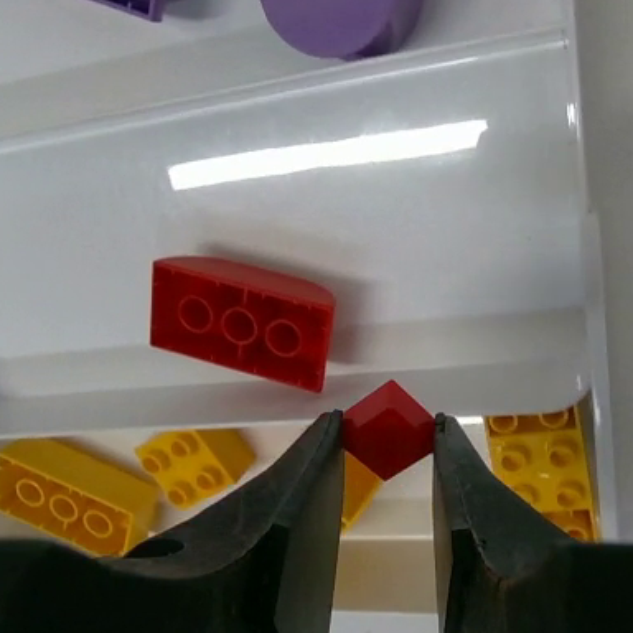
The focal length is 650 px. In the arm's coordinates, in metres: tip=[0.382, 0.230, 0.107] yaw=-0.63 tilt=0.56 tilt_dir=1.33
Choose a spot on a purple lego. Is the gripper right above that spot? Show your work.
Purple lego: at (338, 7)
Spot straight below the gripper: (387, 431)
Offset right in the image ≈ -0.026 m
Offset up in the image ≈ 0.095 m
Image right, in the arm's axes = (cos(yaw), sin(yaw)) = (cos(-0.63), sin(-0.63)) = (0.808, -0.589)
Image up, in the arm's axes = (-sin(yaw), cos(yaw)) = (0.589, 0.808)
Move = offset right · image right + offset up · image up = -0.026 · (0.808, -0.589) + 0.095 · (0.589, 0.808) = (0.035, 0.092) m
Target = tip + move = (0.382, 0.230) + (0.035, 0.092) = (0.417, 0.322) m
Distance to move = √(0.035² + 0.092²) = 0.098 m
Lined up (within 0.02 m)? 0.098 ≥ 0.02, so no
